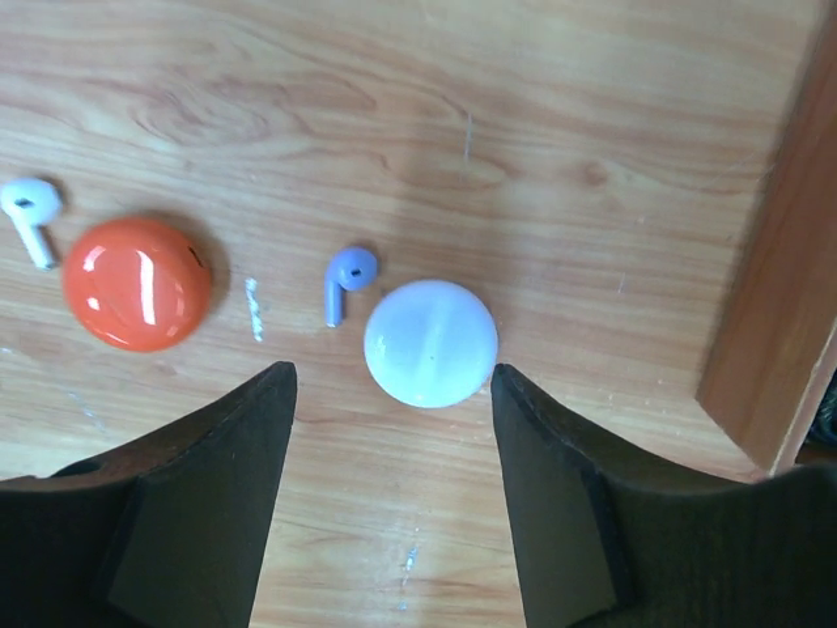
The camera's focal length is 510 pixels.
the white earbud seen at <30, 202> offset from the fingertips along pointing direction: 6 centimeters
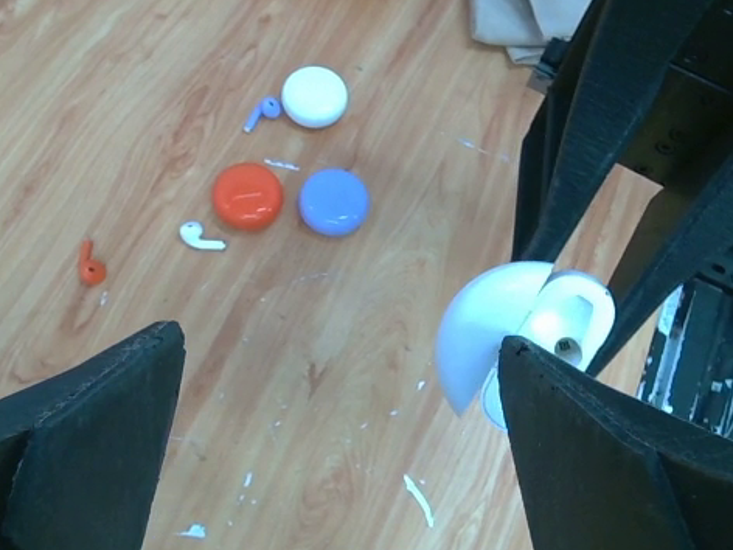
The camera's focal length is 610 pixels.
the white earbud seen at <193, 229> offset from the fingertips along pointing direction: 20 centimeters
